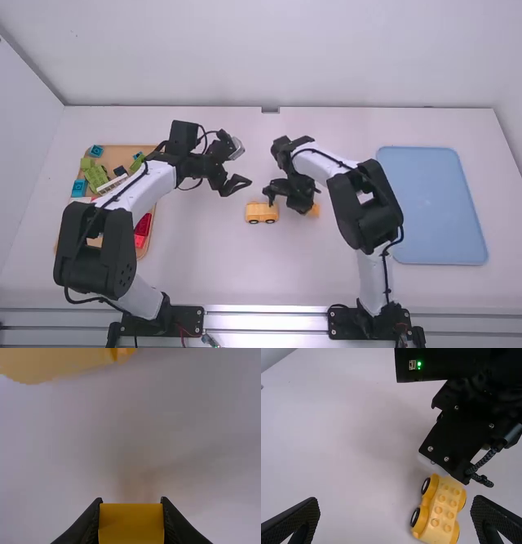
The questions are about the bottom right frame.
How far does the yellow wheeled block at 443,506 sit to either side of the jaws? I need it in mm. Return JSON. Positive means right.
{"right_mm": 63}
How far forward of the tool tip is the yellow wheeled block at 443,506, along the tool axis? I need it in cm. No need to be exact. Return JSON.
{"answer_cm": 8}
